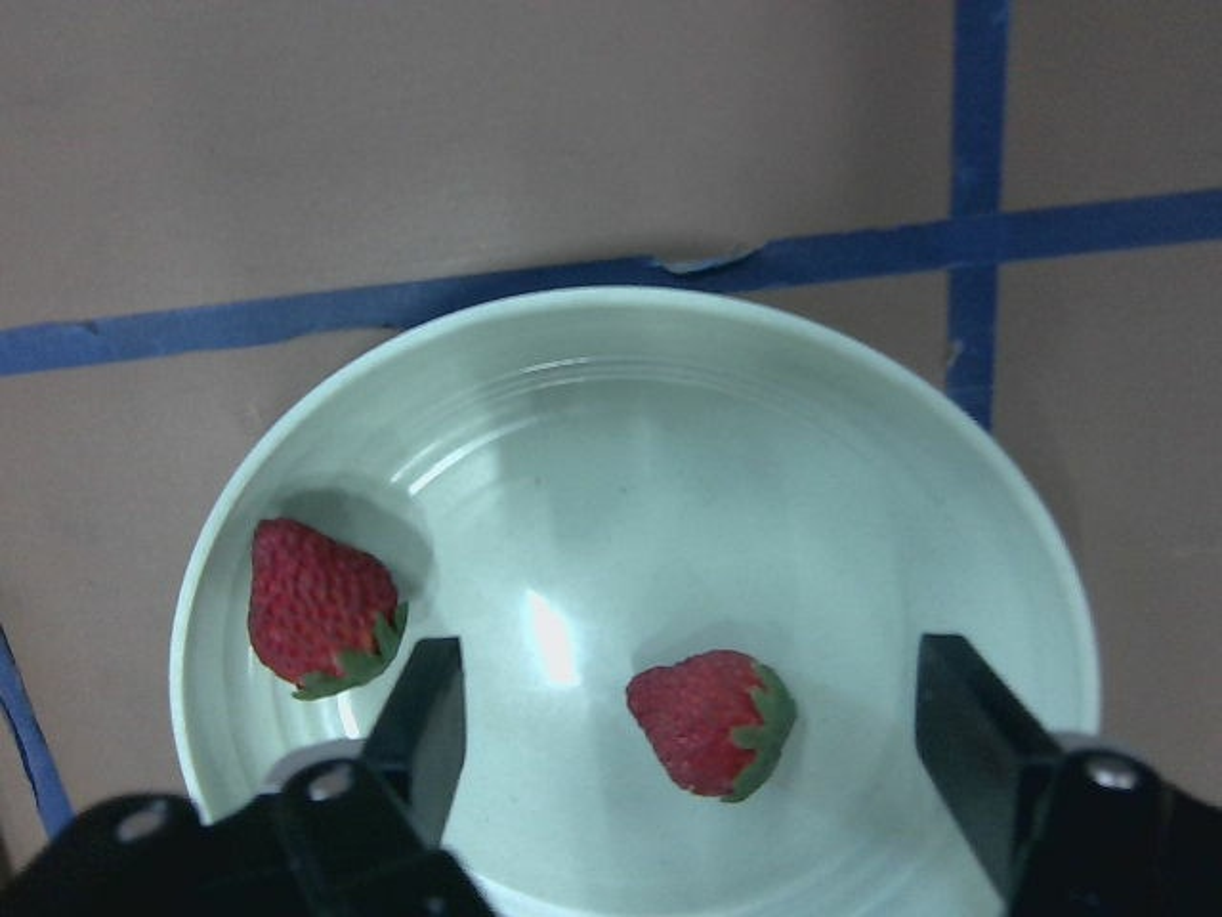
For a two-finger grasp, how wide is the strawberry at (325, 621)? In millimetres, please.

about 32 mm

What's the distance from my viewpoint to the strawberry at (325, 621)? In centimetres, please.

about 19 cm

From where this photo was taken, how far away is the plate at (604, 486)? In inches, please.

about 8 in

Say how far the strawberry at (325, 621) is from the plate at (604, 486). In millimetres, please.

about 65 mm

